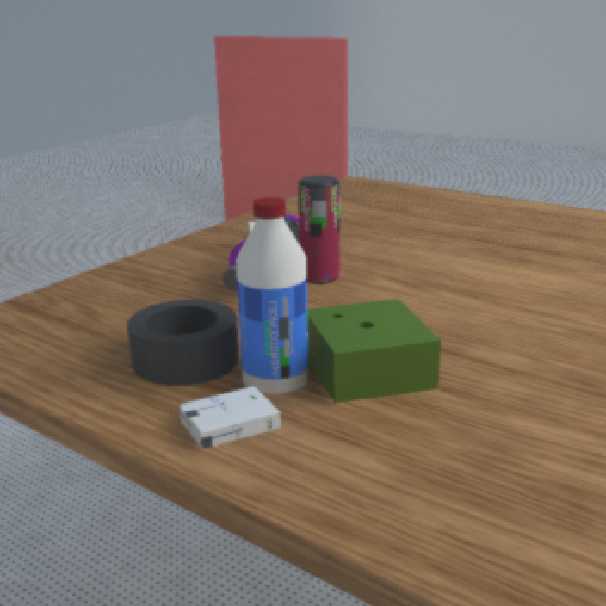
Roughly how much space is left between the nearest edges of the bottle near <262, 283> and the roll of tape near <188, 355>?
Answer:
0.016 m.
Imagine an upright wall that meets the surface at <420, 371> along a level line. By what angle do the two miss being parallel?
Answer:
0°.
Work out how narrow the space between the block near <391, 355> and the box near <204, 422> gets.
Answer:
0.065 m.
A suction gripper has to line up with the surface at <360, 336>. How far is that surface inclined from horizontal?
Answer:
3°.
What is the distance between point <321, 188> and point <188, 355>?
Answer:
0.321 m.
